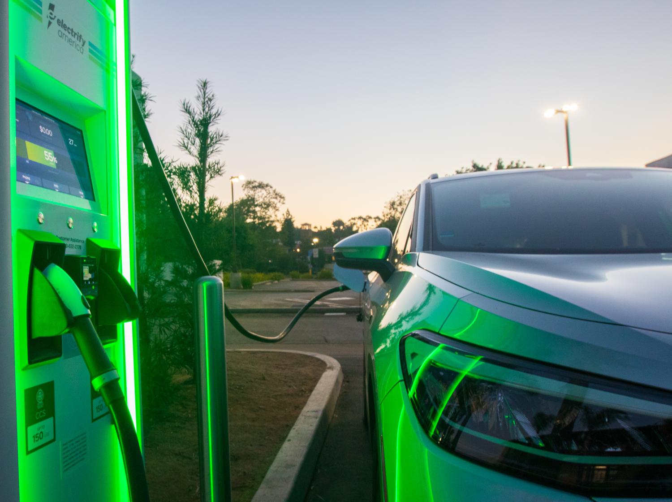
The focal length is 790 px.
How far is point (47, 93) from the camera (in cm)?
383.3
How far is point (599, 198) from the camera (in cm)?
497.9
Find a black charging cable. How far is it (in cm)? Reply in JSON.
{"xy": [193, 243], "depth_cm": 485.7}
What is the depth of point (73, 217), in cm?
389.5
